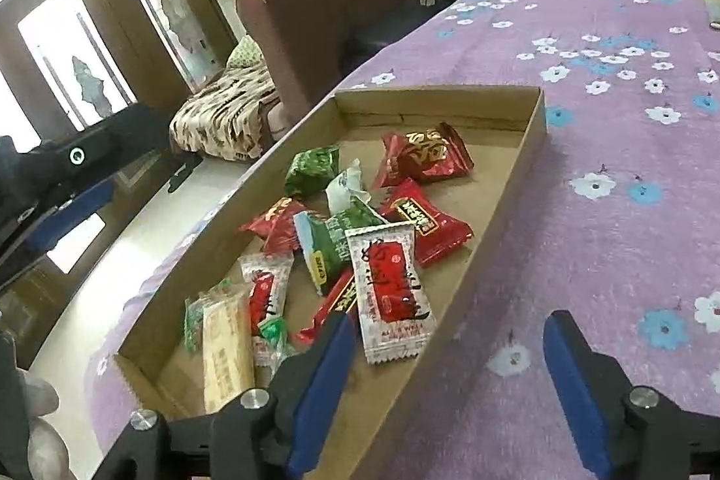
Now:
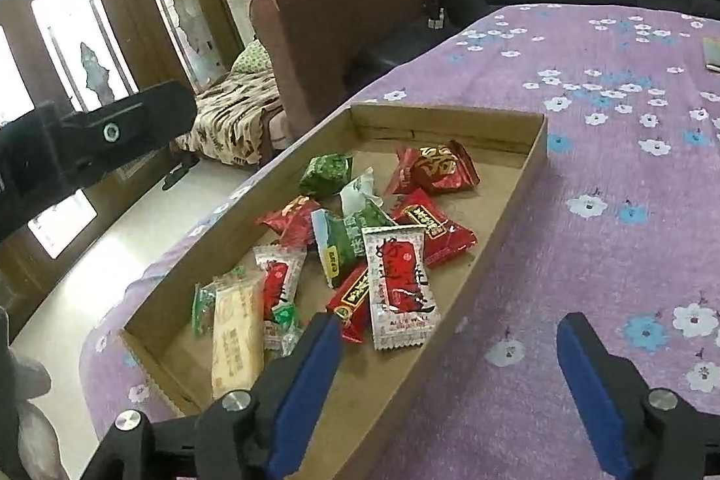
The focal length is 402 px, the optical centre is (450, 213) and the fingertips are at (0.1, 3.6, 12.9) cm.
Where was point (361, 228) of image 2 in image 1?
[344, 230]
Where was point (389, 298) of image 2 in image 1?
[378, 306]
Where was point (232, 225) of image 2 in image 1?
[219, 233]
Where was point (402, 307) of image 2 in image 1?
[393, 315]
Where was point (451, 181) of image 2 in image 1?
[442, 168]
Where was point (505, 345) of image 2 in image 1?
[509, 351]
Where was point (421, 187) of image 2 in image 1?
[411, 176]
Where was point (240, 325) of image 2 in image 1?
[228, 343]
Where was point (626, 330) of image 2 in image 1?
[642, 327]
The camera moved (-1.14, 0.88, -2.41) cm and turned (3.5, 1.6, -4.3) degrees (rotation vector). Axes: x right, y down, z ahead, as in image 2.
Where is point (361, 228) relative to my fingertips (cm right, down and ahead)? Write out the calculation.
Match in image 1: (344, 230)
Lens distortion: small
Corrected for the turn = (344, 230) rotated by (-3.5, -1.6, 4.3) degrees = (330, 246)
Shift in x = 330 - 361 = -31 px
Pixels from centre = 330 - 450 = -120 px
Depth = (focal length × move right - pixels from centre × move ahead) / shift = (402 × (-1.14) - (-120) × (-2.41)) / (-31) = (-458.28 - 289.2) / (-31) = -747.48 / (-31) = 24.1 cm
Right of the camera ≈ -5.5 cm
Down from the camera ≈ 0.9 cm
Offset = (right, down, depth) - fingertips = (-5.5, 0.9, 24.1) - (0.1, 3.6, 12.9) = (-5.6, -2.7, 11.2) cm
Between the fingers? no
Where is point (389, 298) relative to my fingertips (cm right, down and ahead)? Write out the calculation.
Match in image 1: (378, 306)
Lens distortion: small
Corrected for the turn = (378, 306) rotated by (-3.5, -1.6, 4.3) degrees = (357, 327)
Shift in x = 357 - 389 = -32 px
Pixels from centre = 357 - 450 = -93 px
Depth = (focal length × move right - pixels from centre × move ahead) / shift = (402 × (-1.14) - (-93) × (-2.41)) / (-32) = (-458.28 - 224.13) / (-32) = -682.41 / (-32) = 21.3 cm
Right of the camera ≈ -3.4 cm
Down from the camera ≈ 4.6 cm
Offset = (right, down, depth) - fingertips = (-3.4, 4.6, 21.3) - (0.1, 3.6, 12.9) = (-3.5, 1.0, 8.4) cm
Between the fingers? no
